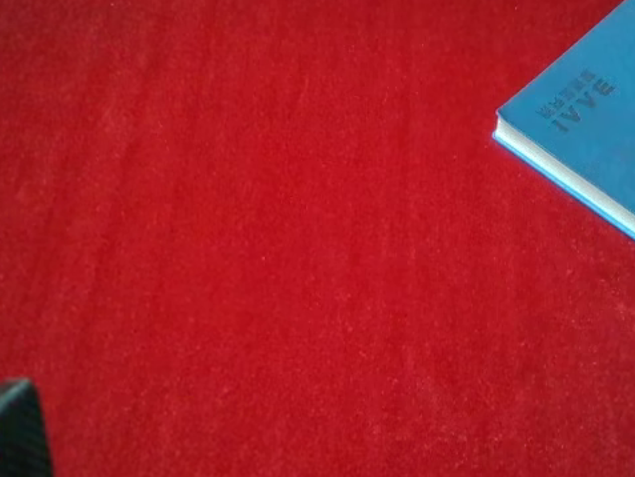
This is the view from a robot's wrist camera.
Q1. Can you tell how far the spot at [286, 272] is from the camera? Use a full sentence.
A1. The camera's distance to the spot at [286, 272] comes out to 38.2 centimeters.

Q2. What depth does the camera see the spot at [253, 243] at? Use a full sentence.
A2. The distance from the camera to the spot at [253, 243] is 39.1 centimeters.

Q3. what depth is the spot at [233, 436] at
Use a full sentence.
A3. Looking through the camera, the spot at [233, 436] is about 34.5 centimeters away.

